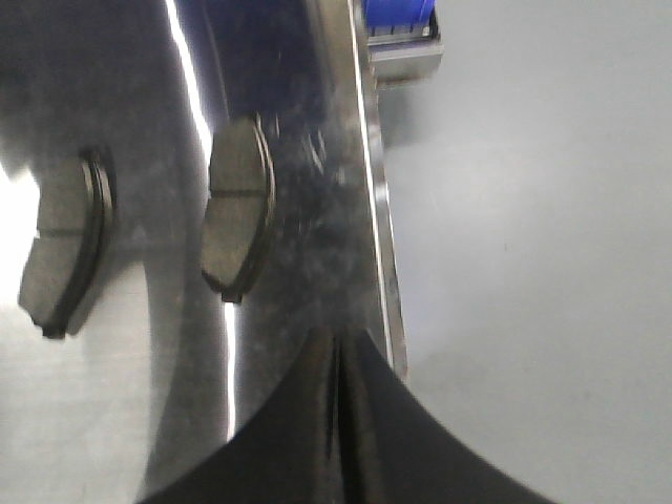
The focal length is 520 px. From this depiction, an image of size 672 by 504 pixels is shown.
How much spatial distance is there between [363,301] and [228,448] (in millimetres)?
203

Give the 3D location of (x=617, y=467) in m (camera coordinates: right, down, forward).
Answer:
(0.483, 0.397, 0.897)

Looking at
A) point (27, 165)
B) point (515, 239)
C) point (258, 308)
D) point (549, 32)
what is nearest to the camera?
point (258, 308)

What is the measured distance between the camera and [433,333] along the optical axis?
0.96 metres

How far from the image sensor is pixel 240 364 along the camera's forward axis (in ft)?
0.90

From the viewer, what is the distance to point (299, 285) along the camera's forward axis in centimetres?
27.9

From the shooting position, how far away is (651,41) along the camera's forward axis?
1.06m

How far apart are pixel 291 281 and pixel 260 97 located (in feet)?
0.37

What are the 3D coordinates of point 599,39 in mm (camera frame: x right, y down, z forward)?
(537, -403, 1069)

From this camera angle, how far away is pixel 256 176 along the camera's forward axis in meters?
0.28

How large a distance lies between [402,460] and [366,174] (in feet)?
0.75

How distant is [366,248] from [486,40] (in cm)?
95.2

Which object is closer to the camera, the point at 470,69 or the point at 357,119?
the point at 357,119

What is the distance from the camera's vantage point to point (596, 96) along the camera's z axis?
3.402 ft

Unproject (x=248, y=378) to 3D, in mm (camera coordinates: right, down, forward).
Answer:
(-46, 75, 273)

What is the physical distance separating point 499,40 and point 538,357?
0.64m

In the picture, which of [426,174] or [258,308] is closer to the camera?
[258,308]

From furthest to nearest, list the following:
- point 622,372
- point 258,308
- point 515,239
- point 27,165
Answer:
point 515,239, point 622,372, point 27,165, point 258,308

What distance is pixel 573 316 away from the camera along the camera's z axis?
0.89 m

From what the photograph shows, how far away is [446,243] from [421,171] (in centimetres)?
14.9

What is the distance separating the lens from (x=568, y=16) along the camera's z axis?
3.536ft

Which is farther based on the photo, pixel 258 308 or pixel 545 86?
pixel 545 86

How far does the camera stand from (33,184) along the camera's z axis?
1.048 feet
